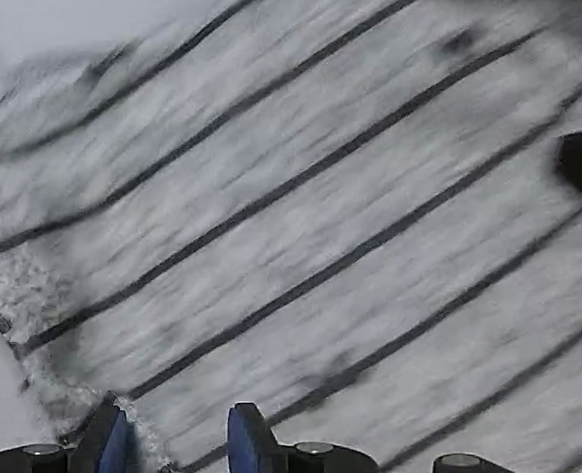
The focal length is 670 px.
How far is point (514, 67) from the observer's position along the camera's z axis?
7.49 inches

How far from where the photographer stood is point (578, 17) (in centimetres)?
20.1

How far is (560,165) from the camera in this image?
0.179 meters

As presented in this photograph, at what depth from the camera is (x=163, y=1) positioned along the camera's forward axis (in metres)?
0.342

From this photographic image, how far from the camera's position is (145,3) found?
33.9cm

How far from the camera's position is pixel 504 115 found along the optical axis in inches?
7.31

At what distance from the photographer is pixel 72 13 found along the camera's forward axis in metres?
0.330

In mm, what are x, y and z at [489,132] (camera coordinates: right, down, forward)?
(57, -29, 184)

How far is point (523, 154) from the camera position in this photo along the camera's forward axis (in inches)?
7.18

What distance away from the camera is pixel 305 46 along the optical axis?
0.196 meters
